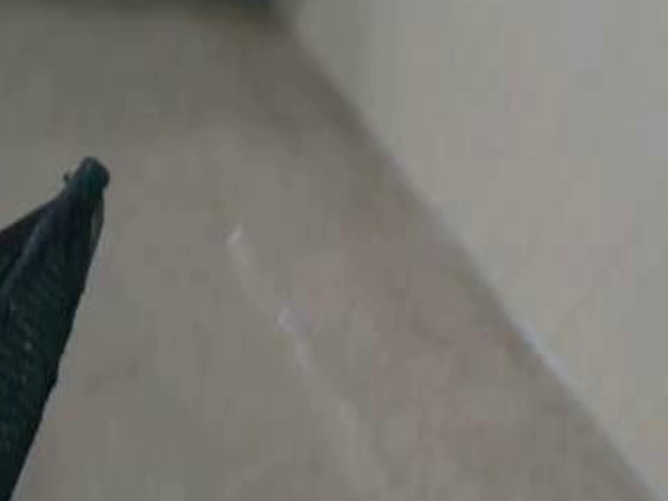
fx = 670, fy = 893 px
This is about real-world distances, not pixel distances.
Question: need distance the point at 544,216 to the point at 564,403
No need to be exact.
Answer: 19 cm.

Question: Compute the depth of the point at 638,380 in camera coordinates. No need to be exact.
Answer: 89 cm.

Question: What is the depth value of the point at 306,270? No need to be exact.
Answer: 77 cm.

